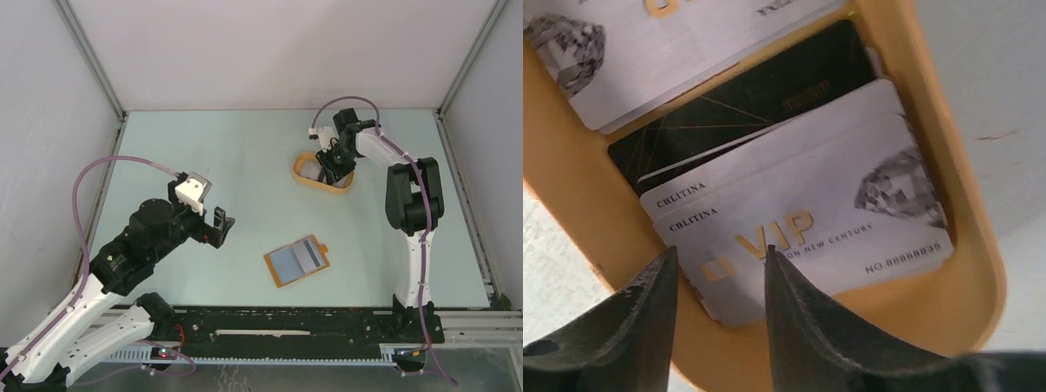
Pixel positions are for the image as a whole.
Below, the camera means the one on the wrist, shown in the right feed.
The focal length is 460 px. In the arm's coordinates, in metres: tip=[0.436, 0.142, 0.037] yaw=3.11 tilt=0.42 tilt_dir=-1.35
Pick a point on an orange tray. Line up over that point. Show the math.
Orange tray: pixel (538, 164)
Spot straight below the gripper: (721, 252)
Gap right in the image ≈ -0.048 m
Gap up in the image ≈ 0.037 m
Image right, in the arm's axes = (cos(yaw), sin(yaw)) = (cos(3.11), sin(3.11)) = (-1.000, 0.032)
Image up, in the arm's axes = (-sin(yaw), cos(yaw)) = (-0.032, -1.000)
Move = gap right × image right + gap up × image up = -0.048 × (-1.000, 0.032) + 0.037 × (-0.032, -1.000) = (0.047, -0.039) m
Goal = tip + move = (0.436, 0.142) + (0.047, -0.039) = (0.483, 0.103) m
Distance to move = √(0.047² + (-0.039)²) = 0.061 m
Lined up before the move (within 0.02 m)? 0.061 ≥ 0.02, so no
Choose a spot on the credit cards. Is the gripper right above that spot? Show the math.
Credit cards: pixel (802, 207)
Spot straight below the gripper: (721, 252)
Gap right in the image ≈ 0.025 m
Gap up in the image ≈ 0.018 m
Image right, in the arm's axes = (cos(yaw), sin(yaw)) = (cos(3.11), sin(3.11)) = (-1.000, 0.032)
Image up, in the arm's axes = (-sin(yaw), cos(yaw)) = (-0.032, -1.000)
Move = gap right × image right + gap up × image up = 0.025 × (-1.000, 0.032) + 0.018 × (-0.032, -1.000) = (-0.026, -0.017) m
Goal = tip + move = (0.436, 0.142) + (-0.026, -0.017) = (0.410, 0.125) m
Distance to move = √((-0.026)² + (-0.017)²) = 0.031 m
Lined up (within 0.02 m)? 0.031 ≥ 0.02, so no
